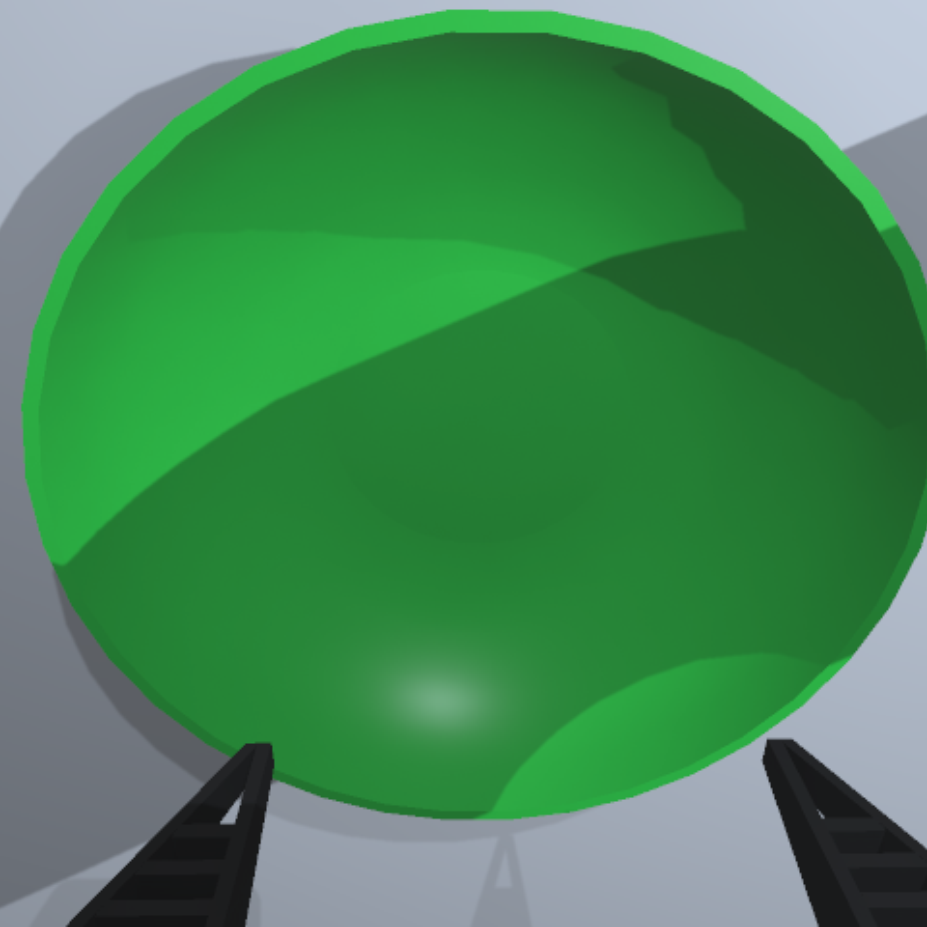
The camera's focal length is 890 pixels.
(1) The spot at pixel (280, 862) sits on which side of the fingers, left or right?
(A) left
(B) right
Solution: A
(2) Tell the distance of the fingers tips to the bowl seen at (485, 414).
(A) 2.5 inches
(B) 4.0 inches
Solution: B
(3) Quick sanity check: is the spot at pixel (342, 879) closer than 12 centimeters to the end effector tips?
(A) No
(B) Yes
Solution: A
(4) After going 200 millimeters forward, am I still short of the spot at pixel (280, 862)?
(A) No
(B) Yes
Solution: A
